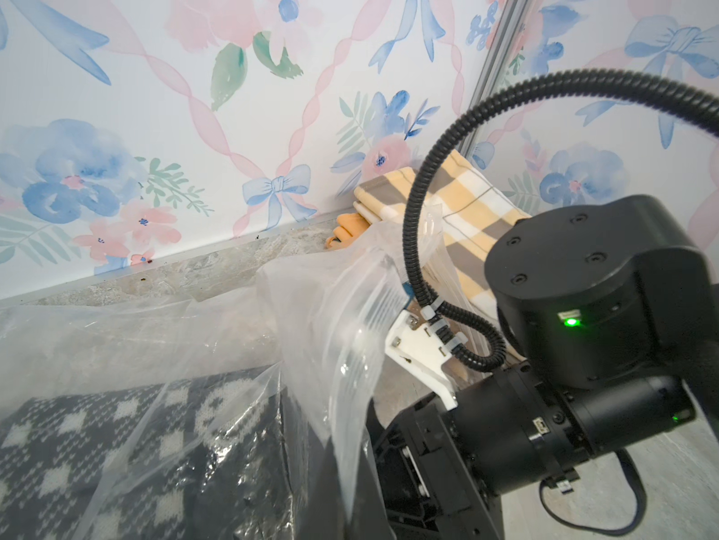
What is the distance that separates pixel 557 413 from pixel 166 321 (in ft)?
1.54

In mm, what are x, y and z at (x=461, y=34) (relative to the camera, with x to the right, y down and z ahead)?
(202, -439, 620)

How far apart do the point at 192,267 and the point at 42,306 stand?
20.2cm

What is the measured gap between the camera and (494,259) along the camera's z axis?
0.15m

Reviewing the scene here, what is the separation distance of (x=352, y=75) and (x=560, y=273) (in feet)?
1.76

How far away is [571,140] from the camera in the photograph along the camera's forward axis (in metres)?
0.64

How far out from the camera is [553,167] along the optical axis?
677 millimetres

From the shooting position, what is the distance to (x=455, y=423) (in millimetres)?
182

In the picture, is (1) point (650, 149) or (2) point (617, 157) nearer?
(1) point (650, 149)

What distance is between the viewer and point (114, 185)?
43.2cm

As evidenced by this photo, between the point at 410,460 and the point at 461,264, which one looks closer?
the point at 410,460

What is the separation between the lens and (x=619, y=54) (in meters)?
0.54

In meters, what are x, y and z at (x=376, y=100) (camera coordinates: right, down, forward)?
(0.032, -0.313, 0.605)

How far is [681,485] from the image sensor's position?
0.40 m

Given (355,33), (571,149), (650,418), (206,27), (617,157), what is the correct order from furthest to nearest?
(571,149), (617,157), (355,33), (206,27), (650,418)

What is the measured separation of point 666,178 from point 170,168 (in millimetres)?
816

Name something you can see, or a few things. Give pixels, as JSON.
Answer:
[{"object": "black-and-white knit blanket", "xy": [60, 444]}]

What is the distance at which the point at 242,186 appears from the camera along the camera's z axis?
0.55 meters
